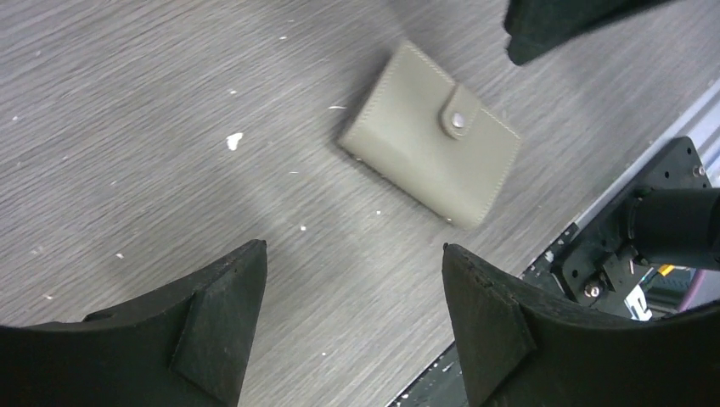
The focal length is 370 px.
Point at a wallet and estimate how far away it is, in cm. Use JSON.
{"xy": [426, 135], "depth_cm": 21.6}
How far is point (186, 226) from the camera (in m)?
0.20
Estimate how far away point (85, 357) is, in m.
0.05
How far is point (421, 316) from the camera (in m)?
0.25
